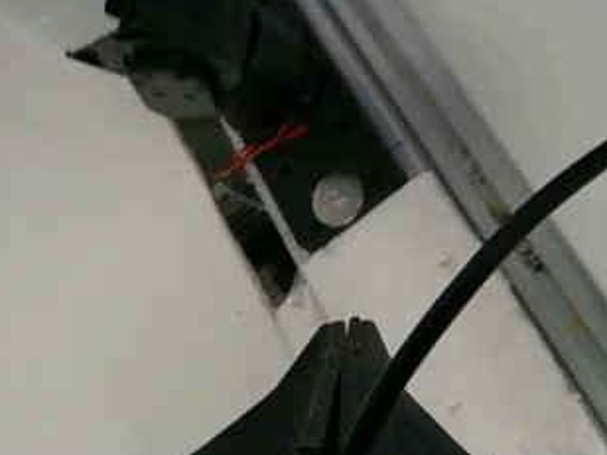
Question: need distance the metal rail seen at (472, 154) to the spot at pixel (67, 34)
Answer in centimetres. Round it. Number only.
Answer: 19

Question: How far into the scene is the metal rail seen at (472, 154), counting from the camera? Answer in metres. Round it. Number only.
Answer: 0.38

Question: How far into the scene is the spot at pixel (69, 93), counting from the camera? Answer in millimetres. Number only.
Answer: 559

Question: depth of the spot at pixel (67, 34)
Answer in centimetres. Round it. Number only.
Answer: 33

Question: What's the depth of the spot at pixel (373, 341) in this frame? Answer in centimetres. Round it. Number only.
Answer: 13

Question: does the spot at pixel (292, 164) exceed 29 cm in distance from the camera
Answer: yep

